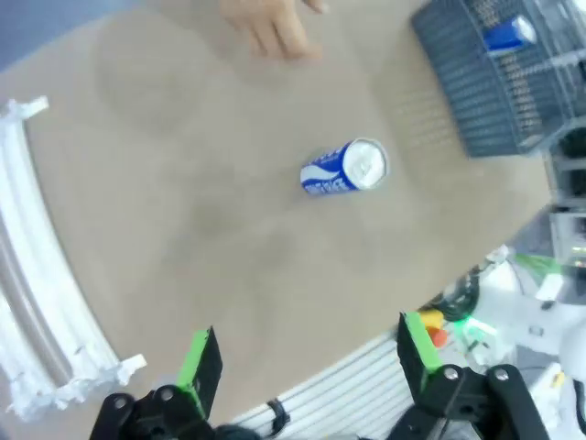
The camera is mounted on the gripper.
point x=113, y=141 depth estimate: 13.9in
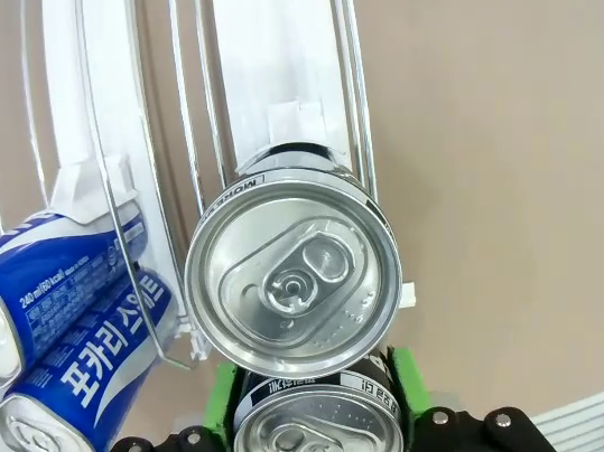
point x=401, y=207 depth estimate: 9.6in
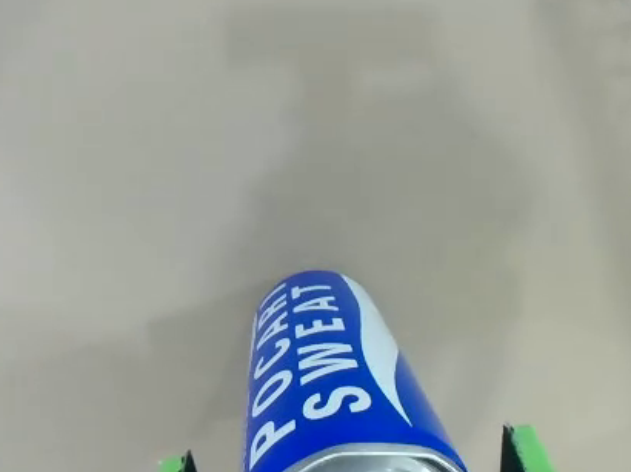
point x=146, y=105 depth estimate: 8.1in
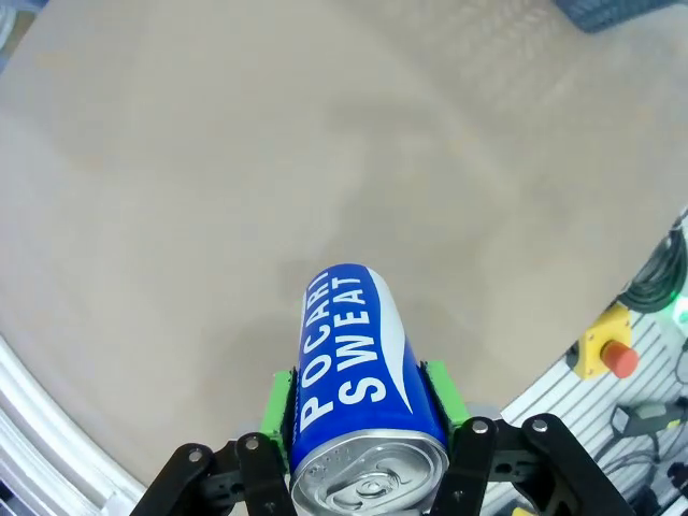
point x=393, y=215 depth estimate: 11.1in
